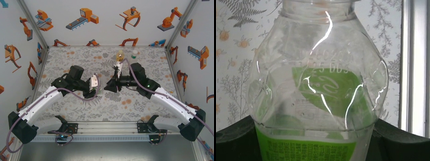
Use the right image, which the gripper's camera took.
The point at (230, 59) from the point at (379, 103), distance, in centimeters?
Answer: 28.9 centimeters
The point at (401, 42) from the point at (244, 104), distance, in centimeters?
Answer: 30.8 centimeters
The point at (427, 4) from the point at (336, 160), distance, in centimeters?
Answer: 36.6 centimeters
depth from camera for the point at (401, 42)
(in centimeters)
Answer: 33.4 centimeters
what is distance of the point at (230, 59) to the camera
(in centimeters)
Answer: 33.5 centimeters
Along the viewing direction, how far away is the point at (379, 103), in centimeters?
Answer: 33.6 centimeters
